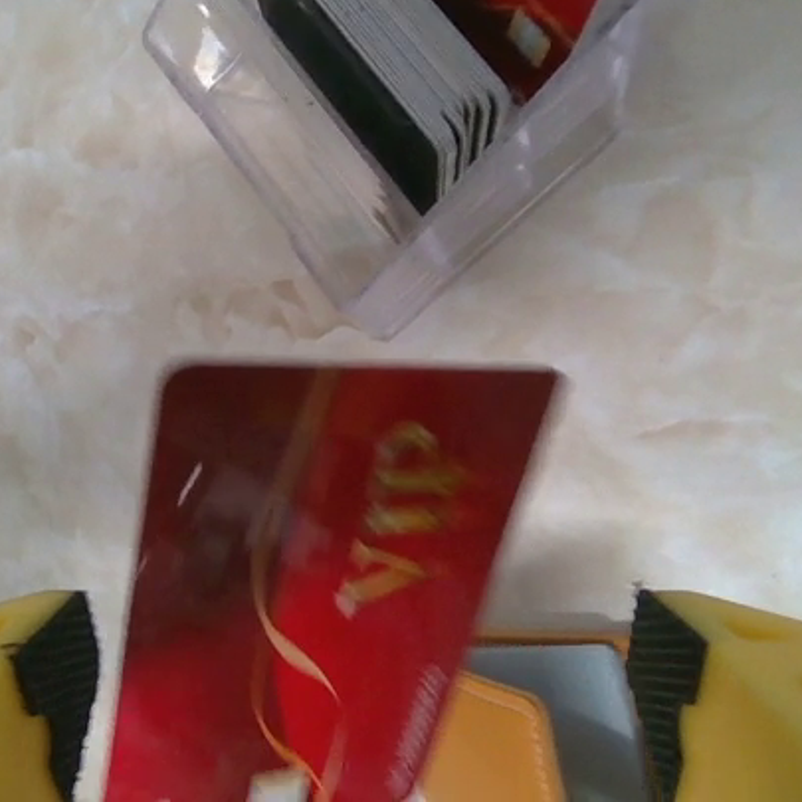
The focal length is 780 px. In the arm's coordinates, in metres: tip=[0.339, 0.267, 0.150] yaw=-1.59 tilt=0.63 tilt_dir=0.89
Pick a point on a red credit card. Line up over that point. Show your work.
Red credit card: at (323, 587)
Where the gripper would land: (435, 573)
Gap right in the image: about -0.011 m
Gap up in the image: about 0.001 m
Image right, in the arm's axes = (cos(yaw), sin(yaw)) = (cos(-1.59), sin(-1.59)) = (-0.019, -1.000)
Image up, in the arm's axes = (-sin(yaw), cos(yaw)) = (1.000, -0.019)
Move = gap right * image right + gap up * image up = -0.011 * (-0.019, -1.000) + 0.001 * (1.000, -0.019) = (0.001, 0.011) m
Target = tip + move = (0.339, 0.267) + (0.001, 0.011) = (0.340, 0.278) m
Length of the move = sqrt(0.001^2 + 0.011^2) = 0.011 m
Lined up already (within 0.02 m)? 0.011 < 0.02, so yes
